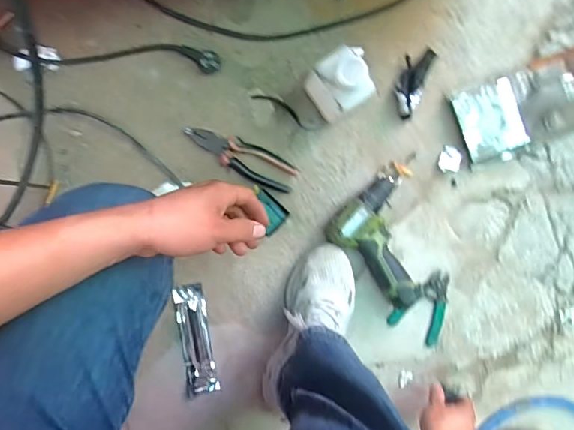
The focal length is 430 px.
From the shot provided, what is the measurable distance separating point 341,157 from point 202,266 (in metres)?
0.29

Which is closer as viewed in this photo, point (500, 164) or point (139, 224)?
point (139, 224)

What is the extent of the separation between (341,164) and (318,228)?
117mm

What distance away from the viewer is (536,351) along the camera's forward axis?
77.4 cm

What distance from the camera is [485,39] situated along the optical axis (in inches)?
30.05

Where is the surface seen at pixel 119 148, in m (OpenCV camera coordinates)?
(-0.262, -0.105, 0.668)

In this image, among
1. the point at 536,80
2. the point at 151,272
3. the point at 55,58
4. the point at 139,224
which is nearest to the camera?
the point at 139,224

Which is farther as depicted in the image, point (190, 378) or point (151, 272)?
point (190, 378)

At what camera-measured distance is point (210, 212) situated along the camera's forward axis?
0.39 metres

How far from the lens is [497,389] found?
0.76m

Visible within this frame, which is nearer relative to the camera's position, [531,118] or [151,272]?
[151,272]

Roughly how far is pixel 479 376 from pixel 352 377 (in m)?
0.41

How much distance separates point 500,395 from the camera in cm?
76.1

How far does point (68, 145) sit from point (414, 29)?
1.972ft

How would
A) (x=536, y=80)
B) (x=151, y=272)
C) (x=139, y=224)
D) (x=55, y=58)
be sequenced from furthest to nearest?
(x=536, y=80) → (x=55, y=58) → (x=151, y=272) → (x=139, y=224)

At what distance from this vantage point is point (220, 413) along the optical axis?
0.70m

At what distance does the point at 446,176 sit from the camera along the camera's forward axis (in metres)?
0.75

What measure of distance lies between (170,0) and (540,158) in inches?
27.10

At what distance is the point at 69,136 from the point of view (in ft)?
2.15

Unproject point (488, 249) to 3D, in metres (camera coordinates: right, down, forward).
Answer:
(0.357, 0.061, 0.758)

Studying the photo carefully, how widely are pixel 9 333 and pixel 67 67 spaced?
0.44 m

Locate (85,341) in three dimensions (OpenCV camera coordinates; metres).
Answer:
(-0.192, 0.120, 0.405)

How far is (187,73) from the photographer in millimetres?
678
